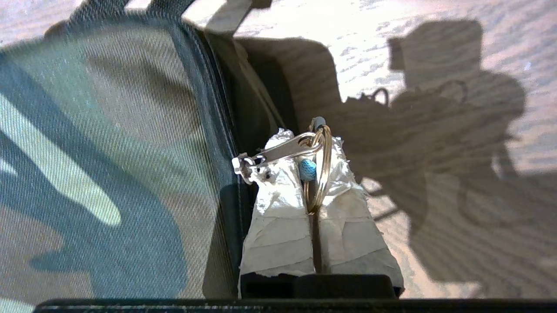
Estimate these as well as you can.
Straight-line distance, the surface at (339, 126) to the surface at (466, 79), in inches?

It comes to 4.0 inches.

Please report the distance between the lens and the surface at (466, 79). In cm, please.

Around 21.2 centimetres.

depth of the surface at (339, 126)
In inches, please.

9.7 inches.

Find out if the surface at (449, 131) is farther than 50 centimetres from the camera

no

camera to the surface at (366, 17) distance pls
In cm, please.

That's 22.0 centimetres.

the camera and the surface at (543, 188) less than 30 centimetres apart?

yes

